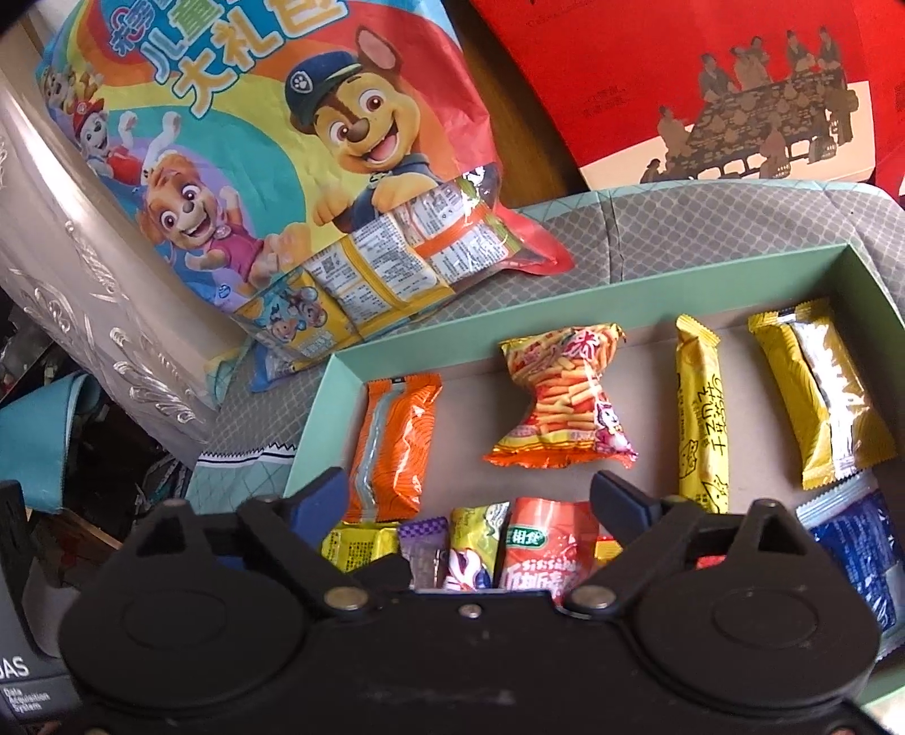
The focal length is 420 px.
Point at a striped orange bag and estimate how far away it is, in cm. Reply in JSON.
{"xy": [566, 413], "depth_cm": 21.4}
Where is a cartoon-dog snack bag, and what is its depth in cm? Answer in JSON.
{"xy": [272, 142], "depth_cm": 29.5}
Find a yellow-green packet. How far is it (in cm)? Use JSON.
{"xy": [473, 543], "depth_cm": 20.8}
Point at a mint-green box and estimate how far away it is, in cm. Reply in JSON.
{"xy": [317, 407], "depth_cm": 29.4}
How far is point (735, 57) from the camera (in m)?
0.226
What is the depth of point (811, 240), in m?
0.241
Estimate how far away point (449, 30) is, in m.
0.244
